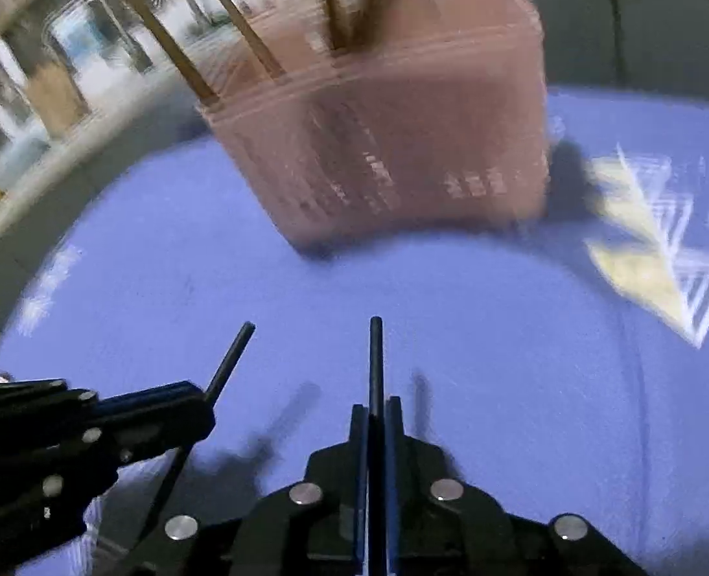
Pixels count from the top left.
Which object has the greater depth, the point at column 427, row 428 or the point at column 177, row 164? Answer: The point at column 177, row 164.
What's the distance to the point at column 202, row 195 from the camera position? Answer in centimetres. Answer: Roughly 34.7 cm.
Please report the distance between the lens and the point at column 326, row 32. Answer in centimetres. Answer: Roughly 14.8 cm.
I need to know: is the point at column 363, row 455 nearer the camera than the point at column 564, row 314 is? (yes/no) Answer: Yes.
